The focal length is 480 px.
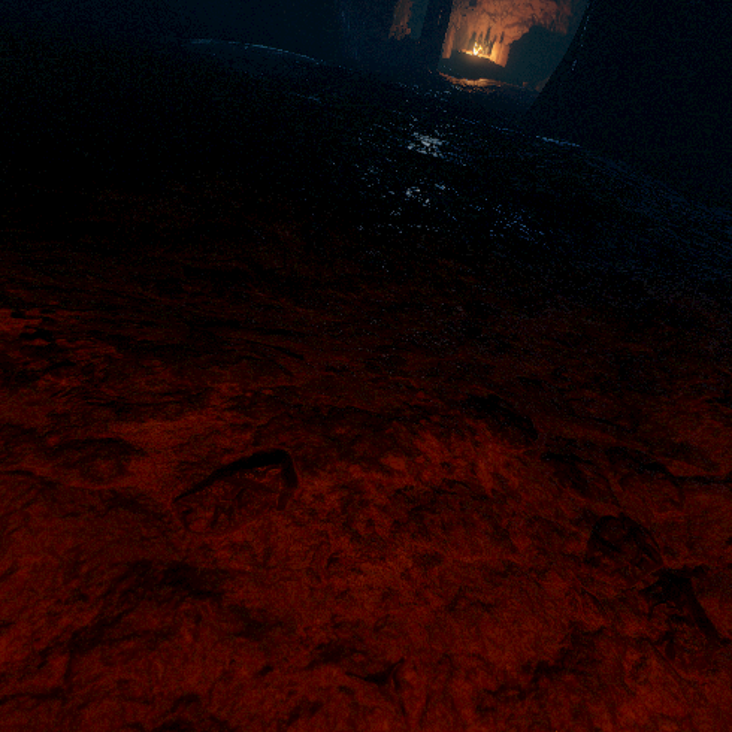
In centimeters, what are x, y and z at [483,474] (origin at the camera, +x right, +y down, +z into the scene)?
(28, 25, 114)

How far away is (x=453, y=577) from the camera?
3.08 ft

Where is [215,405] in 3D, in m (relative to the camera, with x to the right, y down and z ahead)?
(-0.32, 0.08, 1.08)

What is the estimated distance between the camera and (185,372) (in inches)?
44.8

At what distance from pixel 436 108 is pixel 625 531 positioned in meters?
6.73

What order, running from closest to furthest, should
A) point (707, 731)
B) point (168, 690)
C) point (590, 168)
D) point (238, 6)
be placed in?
point (168, 690)
point (707, 731)
point (590, 168)
point (238, 6)

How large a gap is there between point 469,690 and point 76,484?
29.5 inches

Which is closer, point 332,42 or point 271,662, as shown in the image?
point 271,662

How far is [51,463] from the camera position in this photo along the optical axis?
912mm

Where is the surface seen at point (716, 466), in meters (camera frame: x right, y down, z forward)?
(1.04, 0.30, 1.35)

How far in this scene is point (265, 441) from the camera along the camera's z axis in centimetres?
104

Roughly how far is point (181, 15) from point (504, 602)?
31.2 feet

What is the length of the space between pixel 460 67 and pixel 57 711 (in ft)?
56.6

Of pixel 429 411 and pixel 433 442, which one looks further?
pixel 429 411

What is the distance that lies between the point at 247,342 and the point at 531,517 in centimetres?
86

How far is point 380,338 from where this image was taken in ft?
5.19

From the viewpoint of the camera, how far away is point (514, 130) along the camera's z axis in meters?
6.32

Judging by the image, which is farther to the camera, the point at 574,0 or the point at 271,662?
the point at 574,0

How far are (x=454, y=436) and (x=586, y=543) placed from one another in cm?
38

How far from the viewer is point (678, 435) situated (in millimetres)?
1461

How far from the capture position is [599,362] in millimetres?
1823

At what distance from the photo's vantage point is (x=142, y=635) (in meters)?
0.77

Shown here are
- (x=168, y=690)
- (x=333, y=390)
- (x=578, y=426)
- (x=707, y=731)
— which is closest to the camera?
(x=168, y=690)
